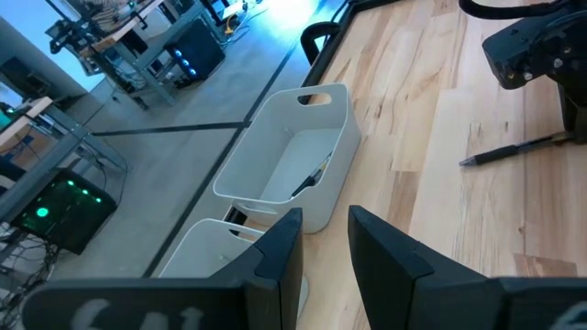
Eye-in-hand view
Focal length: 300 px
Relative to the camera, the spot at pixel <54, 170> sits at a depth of 219 centimetres.
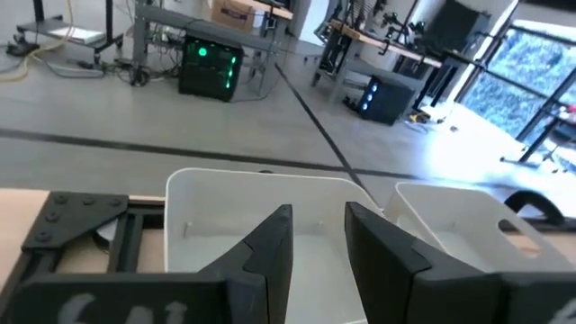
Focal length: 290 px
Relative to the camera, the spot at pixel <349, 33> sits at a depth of 325 centimetres.
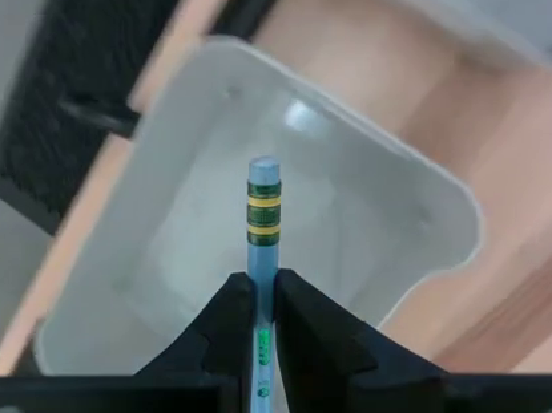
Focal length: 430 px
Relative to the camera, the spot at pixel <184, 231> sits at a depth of 27 centimetres.
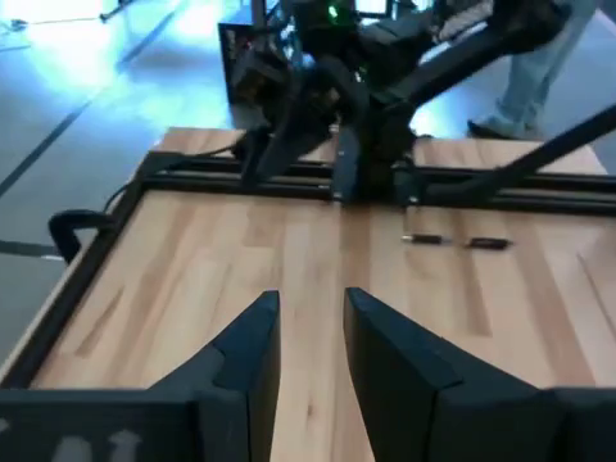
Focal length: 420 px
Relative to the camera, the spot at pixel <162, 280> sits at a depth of 52 centimetres.
